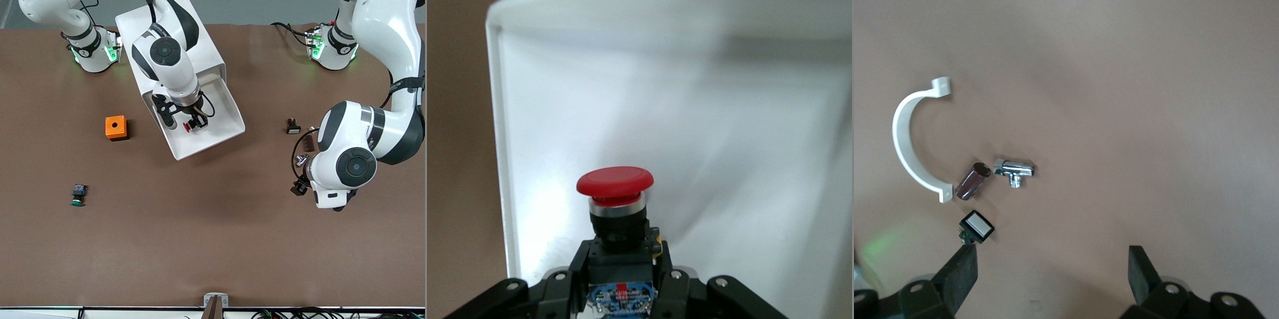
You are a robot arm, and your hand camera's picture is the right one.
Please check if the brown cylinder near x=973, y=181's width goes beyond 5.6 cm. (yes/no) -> No.
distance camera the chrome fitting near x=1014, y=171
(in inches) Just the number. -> 14.8
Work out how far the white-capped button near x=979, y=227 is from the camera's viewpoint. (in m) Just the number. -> 0.421
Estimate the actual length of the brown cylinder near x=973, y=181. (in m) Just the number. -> 0.068
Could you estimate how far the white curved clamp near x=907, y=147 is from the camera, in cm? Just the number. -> 42.5
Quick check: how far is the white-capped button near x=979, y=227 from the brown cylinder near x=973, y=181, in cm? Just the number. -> 8.4
